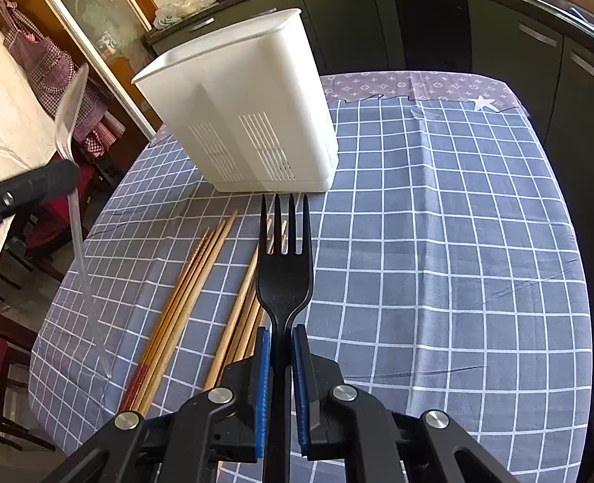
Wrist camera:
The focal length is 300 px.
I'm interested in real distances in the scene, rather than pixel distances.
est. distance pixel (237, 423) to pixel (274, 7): 178.4 cm
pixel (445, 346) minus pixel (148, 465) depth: 11.7 cm
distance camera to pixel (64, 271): 154.2 cm
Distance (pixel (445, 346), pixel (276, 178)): 20.0 cm
